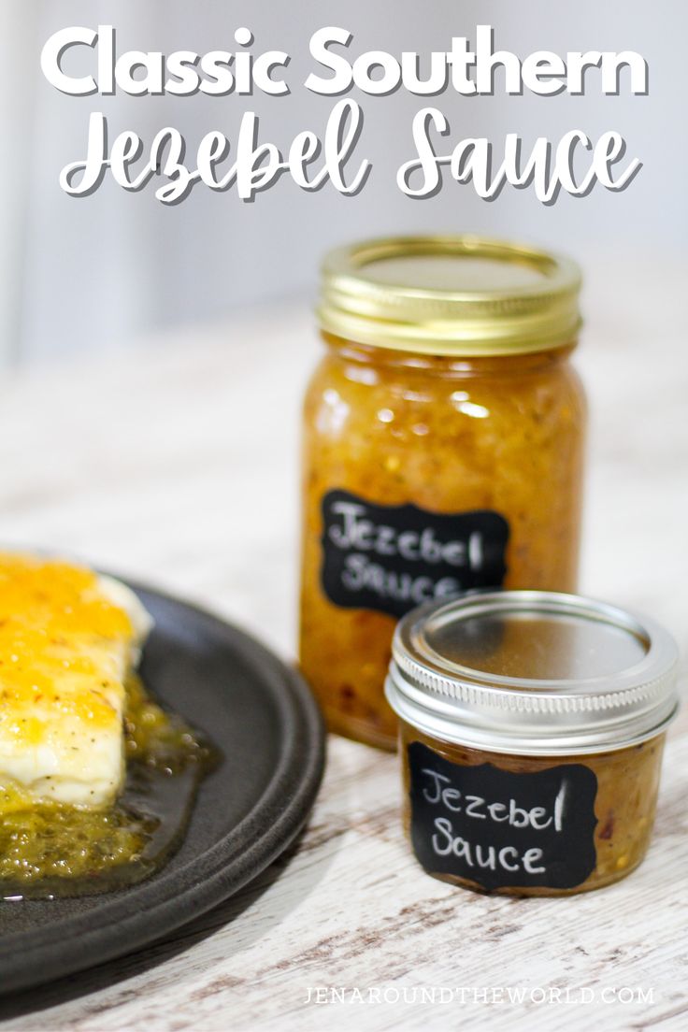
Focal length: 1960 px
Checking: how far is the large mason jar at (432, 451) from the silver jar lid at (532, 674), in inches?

3.0 inches

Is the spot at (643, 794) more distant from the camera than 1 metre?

No

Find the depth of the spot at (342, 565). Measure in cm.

55.9 centimetres

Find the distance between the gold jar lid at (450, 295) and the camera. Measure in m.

0.525 metres

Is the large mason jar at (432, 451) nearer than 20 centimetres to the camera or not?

No

